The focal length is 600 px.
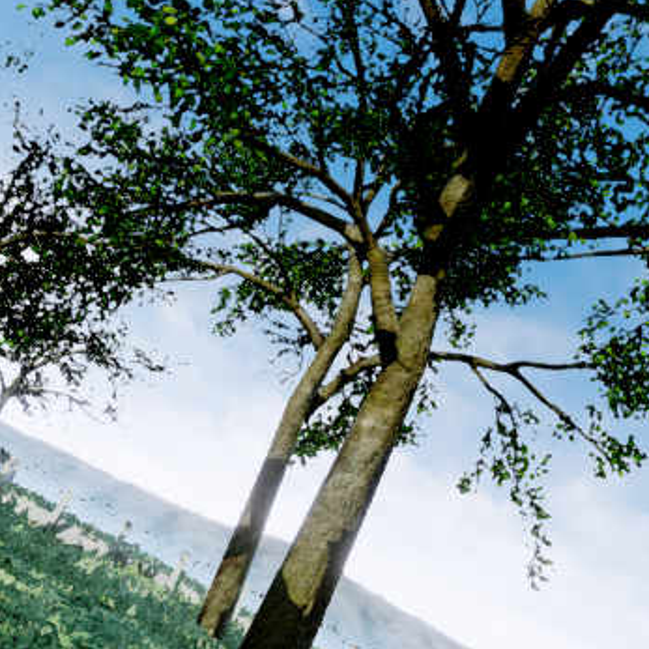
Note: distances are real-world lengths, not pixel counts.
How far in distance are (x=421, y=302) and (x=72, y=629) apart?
924 centimetres

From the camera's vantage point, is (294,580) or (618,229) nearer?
(294,580)

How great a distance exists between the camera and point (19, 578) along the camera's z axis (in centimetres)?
1339

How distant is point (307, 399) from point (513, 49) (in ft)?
50.6

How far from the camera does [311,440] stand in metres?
31.5

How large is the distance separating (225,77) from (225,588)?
18.5m

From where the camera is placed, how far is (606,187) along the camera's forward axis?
531 inches

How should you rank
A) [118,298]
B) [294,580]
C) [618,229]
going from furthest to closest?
1. [118,298]
2. [618,229]
3. [294,580]

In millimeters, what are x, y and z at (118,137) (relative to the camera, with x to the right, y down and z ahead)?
(-5759, -5165, 16309)

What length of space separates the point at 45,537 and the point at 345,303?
16.4 m

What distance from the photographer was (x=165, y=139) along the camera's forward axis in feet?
82.0

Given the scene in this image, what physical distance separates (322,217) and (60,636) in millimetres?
9147

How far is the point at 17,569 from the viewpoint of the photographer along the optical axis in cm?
1438

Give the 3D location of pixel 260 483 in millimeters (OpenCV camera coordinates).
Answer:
(-2482, 6011, 22301)

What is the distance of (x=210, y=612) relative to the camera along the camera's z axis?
20.5 metres

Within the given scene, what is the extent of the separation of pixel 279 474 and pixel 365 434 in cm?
1513

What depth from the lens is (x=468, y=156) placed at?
36.3 feet

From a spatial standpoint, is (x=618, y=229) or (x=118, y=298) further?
(x=118, y=298)

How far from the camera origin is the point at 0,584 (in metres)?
11.6

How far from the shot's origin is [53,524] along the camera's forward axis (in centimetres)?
2735

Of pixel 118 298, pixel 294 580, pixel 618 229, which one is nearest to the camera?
pixel 294 580

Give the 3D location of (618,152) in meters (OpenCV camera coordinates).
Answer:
(6.86, -4.05, 14.80)

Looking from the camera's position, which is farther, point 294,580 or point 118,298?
point 118,298
